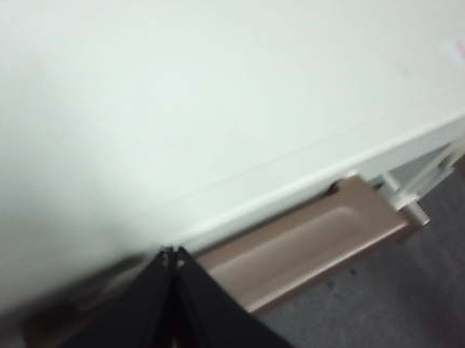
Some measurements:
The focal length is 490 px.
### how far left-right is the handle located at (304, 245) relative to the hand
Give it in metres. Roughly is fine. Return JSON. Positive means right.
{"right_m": 0.04}

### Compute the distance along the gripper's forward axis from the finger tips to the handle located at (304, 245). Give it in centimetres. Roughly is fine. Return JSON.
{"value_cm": 4}

